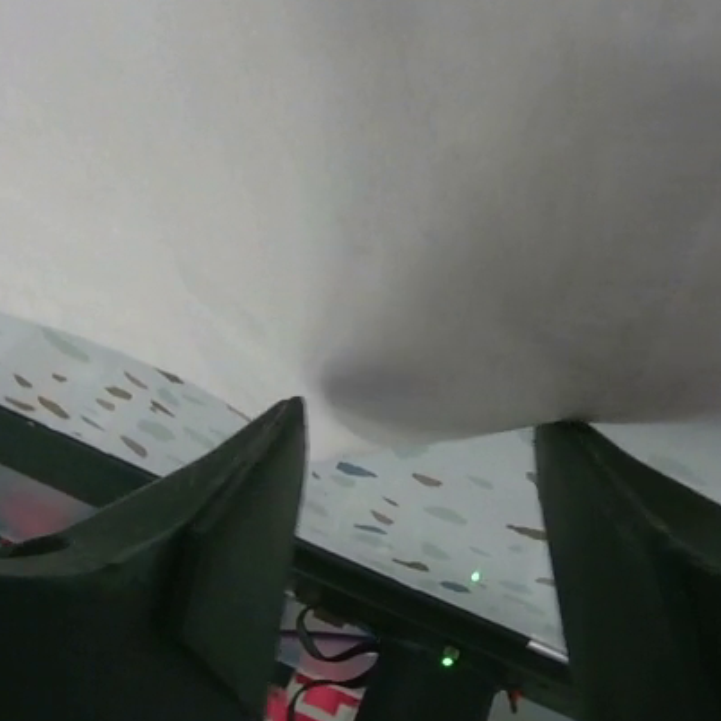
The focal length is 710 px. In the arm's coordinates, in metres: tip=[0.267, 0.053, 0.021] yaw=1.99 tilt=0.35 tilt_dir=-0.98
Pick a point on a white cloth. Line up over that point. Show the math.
White cloth: pixel (436, 160)
Spot straight below the gripper: (443, 352)
Offset right in the image ≈ -0.002 m
Offset up in the image ≈ 0.056 m
Image right, in the arm's axes = (cos(yaw), sin(yaw)) = (cos(1.99), sin(1.99)) = (-0.407, 0.913)
Image up, in the arm's axes = (-sin(yaw), cos(yaw)) = (-0.913, -0.407)
Move = offset right × image right + offset up × image up = -0.002 × (-0.407, 0.913) + 0.056 × (-0.913, -0.407) = (-0.050, -0.025) m
Target = tip + move = (0.267, 0.053) + (-0.050, -0.025) = (0.217, 0.028) m
Length of the move = √((-0.050)² + (-0.025)²) = 0.056 m
Lined up before moving (within 0.02 m)? 0.056 ≥ 0.02, so no
